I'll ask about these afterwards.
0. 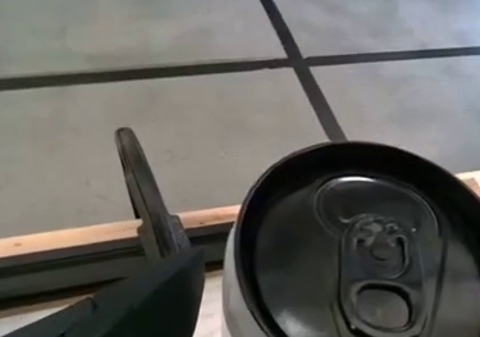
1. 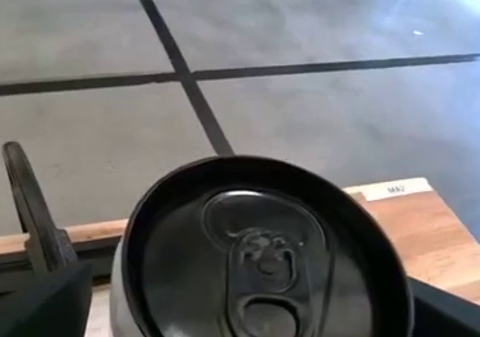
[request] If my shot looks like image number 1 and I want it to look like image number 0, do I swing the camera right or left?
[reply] left
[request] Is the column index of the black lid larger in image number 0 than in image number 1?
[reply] yes
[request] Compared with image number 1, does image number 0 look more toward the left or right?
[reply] left
